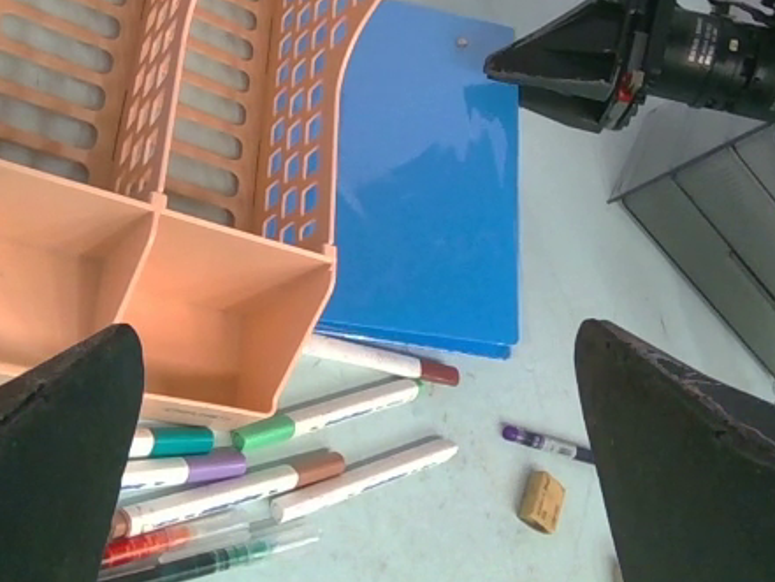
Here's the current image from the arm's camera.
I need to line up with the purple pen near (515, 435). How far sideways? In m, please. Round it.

Close to 0.10 m right.

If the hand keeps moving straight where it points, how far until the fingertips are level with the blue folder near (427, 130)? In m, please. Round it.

0.26 m ahead.

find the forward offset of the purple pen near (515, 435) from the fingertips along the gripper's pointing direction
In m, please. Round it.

0.13 m ahead.

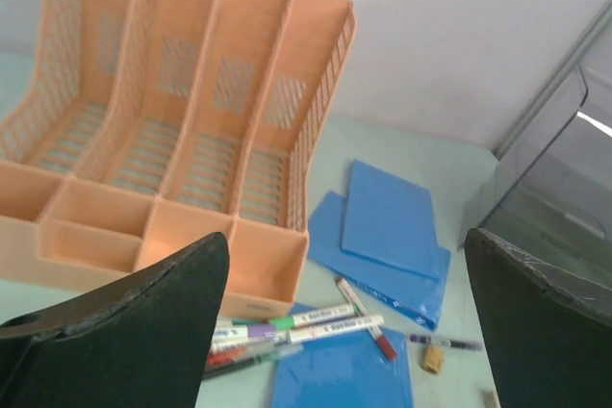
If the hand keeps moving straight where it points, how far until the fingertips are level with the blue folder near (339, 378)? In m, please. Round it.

0.04 m ahead.

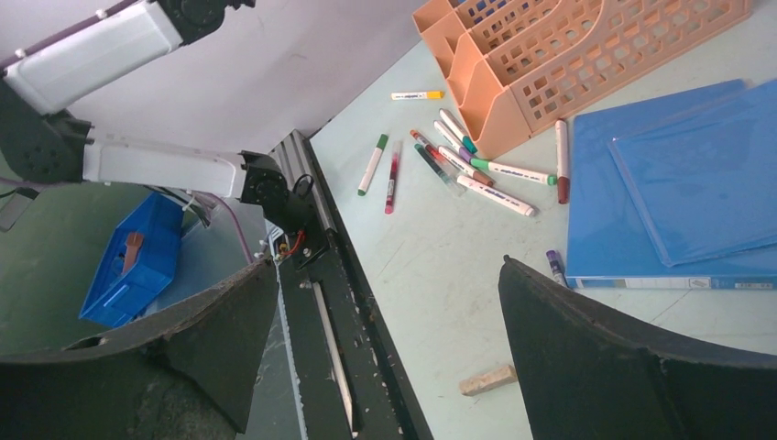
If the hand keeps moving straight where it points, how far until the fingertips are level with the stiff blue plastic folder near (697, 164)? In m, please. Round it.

0.19 m ahead.

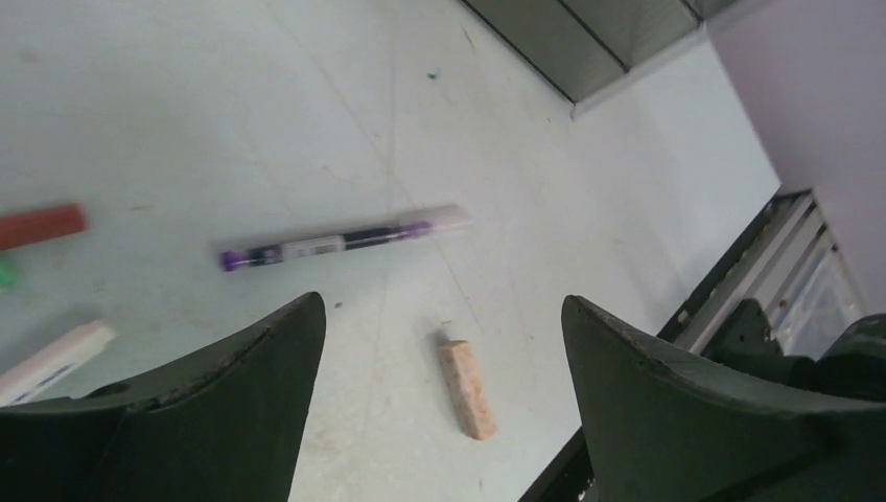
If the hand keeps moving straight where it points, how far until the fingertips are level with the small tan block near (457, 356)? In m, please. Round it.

0.03 m ahead.

